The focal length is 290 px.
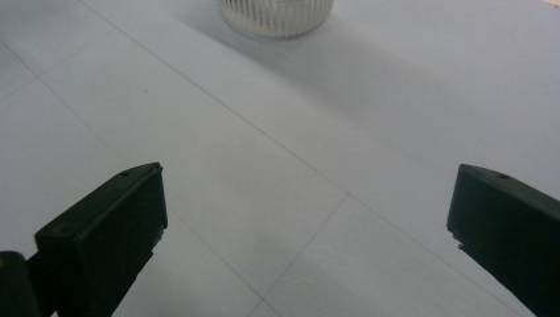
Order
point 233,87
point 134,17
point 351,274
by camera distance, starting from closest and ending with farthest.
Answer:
point 351,274 < point 233,87 < point 134,17

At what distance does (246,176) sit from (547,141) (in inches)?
9.25

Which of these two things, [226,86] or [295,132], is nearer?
[295,132]

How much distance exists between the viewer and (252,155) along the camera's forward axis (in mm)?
229

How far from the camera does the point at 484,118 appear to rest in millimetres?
234

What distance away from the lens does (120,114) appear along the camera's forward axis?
0.26m

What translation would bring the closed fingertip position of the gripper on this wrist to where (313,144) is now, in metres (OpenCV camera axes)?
(0.019, -0.017, 0.118)

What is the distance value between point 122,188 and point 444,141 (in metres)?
0.23

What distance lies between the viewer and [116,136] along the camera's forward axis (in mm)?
244

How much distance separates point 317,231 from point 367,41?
0.645 feet

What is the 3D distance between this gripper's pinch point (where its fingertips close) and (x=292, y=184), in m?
0.10

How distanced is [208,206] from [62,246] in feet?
0.52

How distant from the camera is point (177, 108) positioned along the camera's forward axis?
0.26 m

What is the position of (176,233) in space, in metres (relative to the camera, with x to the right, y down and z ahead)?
(-0.073, 0.053, 0.203)

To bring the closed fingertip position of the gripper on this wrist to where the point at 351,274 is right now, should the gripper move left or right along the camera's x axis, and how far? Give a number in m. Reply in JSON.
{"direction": "right", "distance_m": 0.038}

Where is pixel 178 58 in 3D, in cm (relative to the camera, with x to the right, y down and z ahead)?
(-10.0, -9.9, 28.5)

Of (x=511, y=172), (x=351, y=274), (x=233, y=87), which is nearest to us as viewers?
(x=351, y=274)

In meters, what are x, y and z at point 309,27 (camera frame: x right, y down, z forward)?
(0.030, -0.129, 0.281)

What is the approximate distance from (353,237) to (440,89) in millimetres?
157

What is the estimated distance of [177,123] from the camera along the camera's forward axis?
0.25 m

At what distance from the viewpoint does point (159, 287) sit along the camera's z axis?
18.7 cm

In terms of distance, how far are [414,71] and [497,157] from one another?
0.329 feet

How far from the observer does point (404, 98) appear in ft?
0.81

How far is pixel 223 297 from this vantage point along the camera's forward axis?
0.598 feet

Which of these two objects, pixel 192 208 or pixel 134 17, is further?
pixel 134 17

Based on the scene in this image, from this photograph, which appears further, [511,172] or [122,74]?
[122,74]

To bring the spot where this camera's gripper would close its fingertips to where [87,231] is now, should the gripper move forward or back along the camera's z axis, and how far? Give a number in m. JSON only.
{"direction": "back", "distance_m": 0.055}
